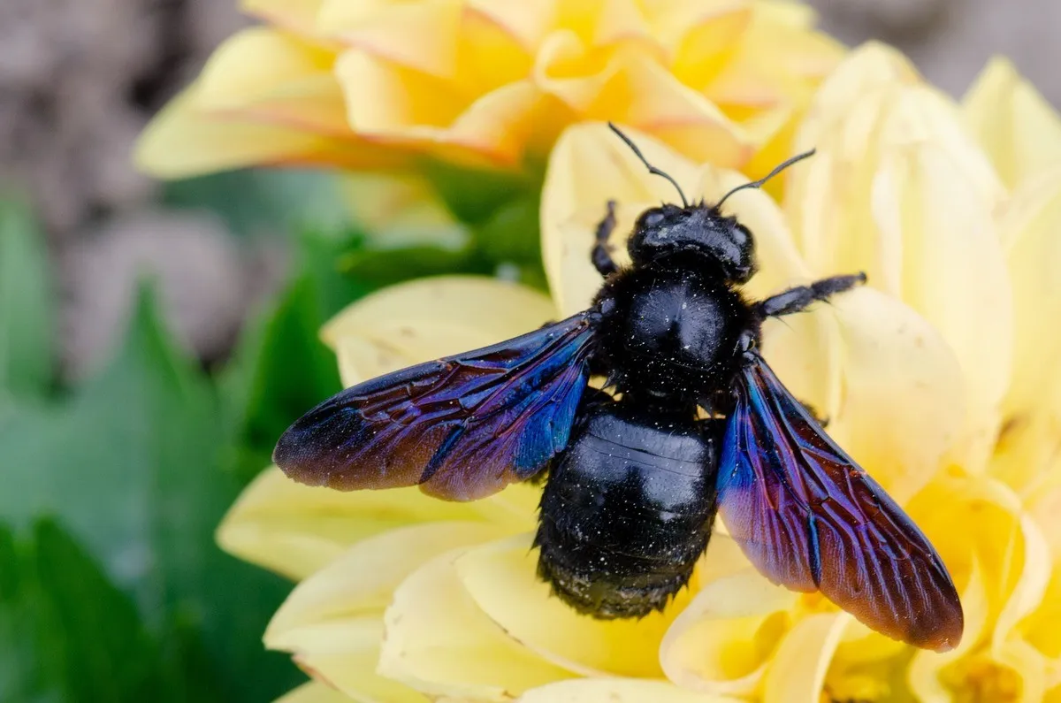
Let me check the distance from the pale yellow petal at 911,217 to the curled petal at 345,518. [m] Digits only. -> 0.037
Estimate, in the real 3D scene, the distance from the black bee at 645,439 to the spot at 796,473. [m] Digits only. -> 0.008
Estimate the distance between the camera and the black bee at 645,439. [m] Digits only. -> 0.100
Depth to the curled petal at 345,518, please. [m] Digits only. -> 0.113
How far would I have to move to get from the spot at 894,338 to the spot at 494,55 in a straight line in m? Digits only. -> 0.030
